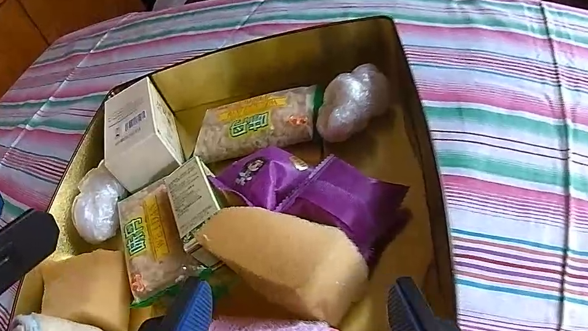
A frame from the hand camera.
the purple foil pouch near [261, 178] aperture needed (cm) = 5
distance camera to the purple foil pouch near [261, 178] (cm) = 23
